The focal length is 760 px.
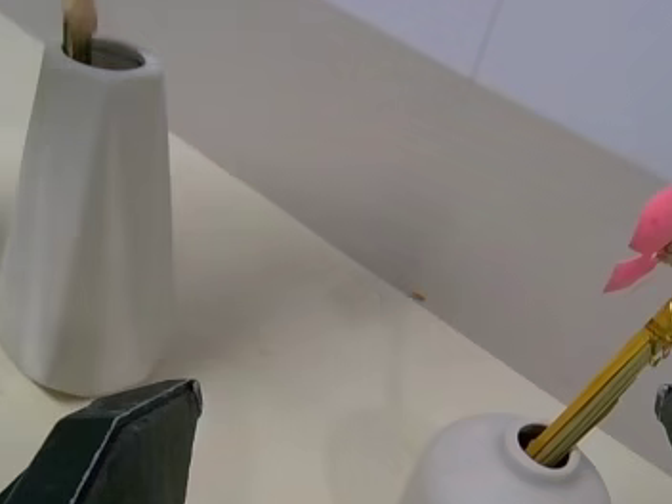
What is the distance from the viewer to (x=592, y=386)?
226 mm

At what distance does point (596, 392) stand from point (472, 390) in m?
0.19

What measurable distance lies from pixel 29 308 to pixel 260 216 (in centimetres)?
22.2

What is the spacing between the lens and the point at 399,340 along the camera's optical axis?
437mm

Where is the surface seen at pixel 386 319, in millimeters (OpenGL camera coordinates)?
(31, -41, -451)

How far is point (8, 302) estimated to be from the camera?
1.056 feet

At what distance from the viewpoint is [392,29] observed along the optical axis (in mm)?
890

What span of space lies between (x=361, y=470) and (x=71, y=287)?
5.95 inches

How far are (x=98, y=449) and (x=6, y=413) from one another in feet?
0.94

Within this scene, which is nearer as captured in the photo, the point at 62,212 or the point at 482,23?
the point at 62,212

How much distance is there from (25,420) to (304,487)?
0.406 feet

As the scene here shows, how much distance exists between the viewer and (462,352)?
443 millimetres

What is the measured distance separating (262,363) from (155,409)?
308 mm

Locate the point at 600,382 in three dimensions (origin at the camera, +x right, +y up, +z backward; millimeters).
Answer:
(82, -40, -224)

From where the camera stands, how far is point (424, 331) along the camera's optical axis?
0.45 meters

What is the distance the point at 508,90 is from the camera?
2.687 feet

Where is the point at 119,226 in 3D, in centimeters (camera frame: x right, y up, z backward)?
(-8.2, 0.9, -29.6)

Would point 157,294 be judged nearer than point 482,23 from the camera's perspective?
Yes

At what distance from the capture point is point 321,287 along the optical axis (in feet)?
1.52

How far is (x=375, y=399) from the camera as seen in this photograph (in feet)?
1.27
